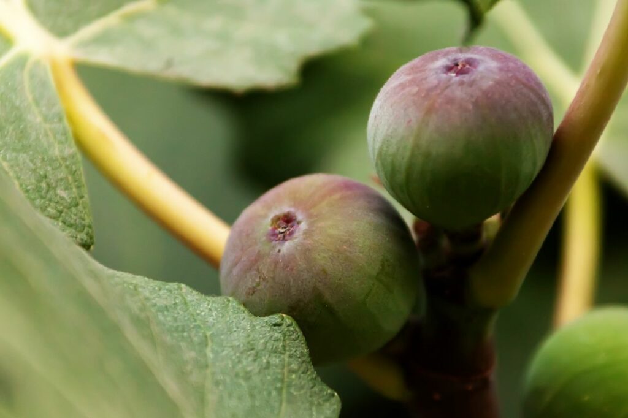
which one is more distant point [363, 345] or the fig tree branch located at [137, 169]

the fig tree branch located at [137, 169]

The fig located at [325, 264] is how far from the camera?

22.8 centimeters

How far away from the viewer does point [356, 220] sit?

23.3 centimeters

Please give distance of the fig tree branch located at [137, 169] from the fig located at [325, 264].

7.7 centimeters

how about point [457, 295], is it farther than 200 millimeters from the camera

yes

